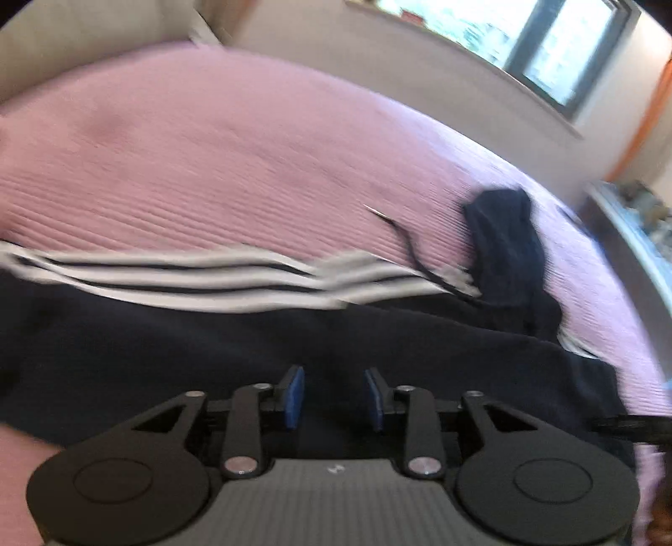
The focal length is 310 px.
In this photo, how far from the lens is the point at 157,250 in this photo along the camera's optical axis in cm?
19.9

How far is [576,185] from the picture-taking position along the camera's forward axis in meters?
1.55

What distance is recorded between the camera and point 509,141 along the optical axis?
148.0 cm

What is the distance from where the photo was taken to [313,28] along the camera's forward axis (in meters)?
1.18

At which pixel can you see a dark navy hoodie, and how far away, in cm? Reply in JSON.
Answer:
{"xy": [294, 340], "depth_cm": 17.4}

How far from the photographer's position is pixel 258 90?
1.667 feet

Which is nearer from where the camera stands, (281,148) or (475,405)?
(475,405)

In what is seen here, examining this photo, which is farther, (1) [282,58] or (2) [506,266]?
(1) [282,58]

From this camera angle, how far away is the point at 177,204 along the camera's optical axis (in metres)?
0.24

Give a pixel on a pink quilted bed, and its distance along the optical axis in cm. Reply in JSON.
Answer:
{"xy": [210, 147], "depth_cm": 31.6}

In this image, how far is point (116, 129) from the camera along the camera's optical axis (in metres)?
0.28

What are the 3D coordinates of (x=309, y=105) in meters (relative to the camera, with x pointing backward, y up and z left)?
(-0.526, 0.361, 0.051)

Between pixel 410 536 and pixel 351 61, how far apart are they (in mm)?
1772

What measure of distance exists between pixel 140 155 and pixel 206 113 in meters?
0.16

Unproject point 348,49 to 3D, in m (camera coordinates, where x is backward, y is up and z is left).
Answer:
(-1.253, 1.255, -0.067)

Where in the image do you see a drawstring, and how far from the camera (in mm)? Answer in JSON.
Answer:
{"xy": [405, 239], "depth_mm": 320}

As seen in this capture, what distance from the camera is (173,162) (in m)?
0.28

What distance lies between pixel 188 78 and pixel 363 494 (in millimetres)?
701

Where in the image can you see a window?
(546, 51)

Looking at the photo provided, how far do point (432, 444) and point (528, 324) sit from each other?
0.29 m

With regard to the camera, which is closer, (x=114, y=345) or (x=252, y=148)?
(x=114, y=345)
